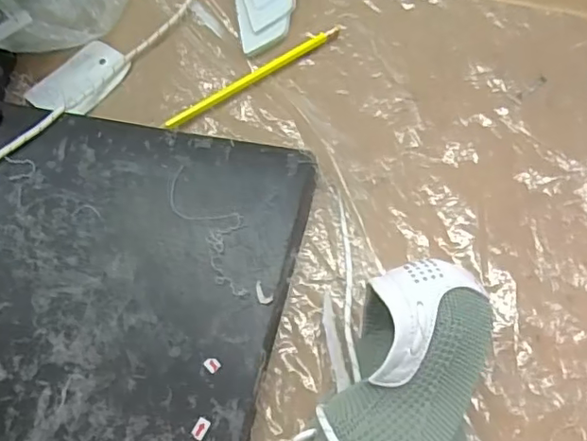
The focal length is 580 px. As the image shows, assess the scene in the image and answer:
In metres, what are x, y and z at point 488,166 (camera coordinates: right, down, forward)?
(0.141, -0.039, 0.417)

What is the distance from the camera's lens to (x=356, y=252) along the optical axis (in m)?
0.394

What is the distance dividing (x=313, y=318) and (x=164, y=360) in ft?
0.319

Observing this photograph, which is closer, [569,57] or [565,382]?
[565,382]

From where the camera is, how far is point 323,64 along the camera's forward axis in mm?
461

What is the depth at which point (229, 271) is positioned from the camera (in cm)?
36.7

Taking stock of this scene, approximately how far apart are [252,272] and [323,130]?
130mm

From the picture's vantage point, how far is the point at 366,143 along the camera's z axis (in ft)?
1.400

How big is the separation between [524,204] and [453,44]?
0.146 m

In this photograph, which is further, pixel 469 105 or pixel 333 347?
pixel 469 105

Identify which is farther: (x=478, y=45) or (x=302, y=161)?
(x=478, y=45)

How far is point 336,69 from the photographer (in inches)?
18.04

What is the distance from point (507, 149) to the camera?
1.382ft

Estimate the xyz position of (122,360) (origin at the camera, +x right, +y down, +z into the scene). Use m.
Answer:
(-0.104, 0.084, 0.348)

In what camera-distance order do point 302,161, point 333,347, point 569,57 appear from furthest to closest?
point 569,57, point 302,161, point 333,347

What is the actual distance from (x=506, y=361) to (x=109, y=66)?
1.211 feet

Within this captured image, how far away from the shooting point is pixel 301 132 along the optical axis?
0.433 metres

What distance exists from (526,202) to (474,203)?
3.6 cm

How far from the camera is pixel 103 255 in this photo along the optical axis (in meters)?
0.377

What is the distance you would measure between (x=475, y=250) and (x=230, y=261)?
166 mm

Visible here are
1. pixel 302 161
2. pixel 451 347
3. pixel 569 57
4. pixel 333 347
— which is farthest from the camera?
pixel 569 57

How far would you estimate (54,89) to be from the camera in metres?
0.464

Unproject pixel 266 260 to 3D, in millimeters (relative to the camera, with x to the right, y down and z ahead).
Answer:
(-18, 26, 372)
